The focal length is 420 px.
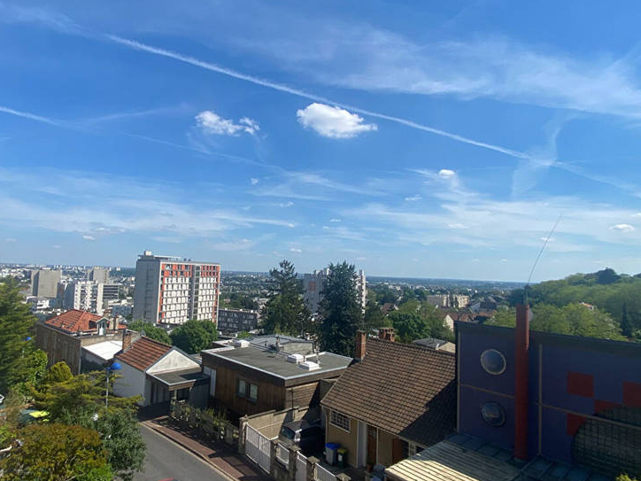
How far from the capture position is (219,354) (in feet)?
91.8

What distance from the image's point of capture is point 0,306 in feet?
75.6

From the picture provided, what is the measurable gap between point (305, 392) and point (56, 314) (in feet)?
124

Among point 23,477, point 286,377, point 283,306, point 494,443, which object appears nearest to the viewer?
point 23,477

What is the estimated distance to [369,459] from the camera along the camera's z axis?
18.7 meters

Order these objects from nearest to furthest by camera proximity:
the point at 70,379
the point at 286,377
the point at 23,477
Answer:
the point at 23,477, the point at 70,379, the point at 286,377

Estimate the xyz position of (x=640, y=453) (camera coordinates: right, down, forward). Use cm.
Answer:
(872, 589, 1208)

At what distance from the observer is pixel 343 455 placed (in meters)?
19.5

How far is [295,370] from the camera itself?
24539mm

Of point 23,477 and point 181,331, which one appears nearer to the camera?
point 23,477

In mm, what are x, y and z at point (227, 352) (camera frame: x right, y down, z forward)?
(-6671, 7958, 29292)

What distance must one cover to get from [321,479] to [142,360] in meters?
18.6

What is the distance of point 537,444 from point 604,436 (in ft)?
6.15

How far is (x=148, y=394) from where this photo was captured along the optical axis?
27785 millimetres

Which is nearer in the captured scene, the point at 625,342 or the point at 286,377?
the point at 625,342

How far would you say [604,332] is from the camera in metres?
59.7

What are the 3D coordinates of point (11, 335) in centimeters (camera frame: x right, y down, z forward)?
(-1741, 535, 2238)

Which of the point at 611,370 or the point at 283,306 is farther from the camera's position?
the point at 283,306

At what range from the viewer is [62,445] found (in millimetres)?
11228

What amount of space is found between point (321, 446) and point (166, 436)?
8.44 metres

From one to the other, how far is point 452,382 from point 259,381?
36.6ft

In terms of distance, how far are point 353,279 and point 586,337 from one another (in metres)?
39.7

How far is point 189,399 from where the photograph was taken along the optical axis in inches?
1064
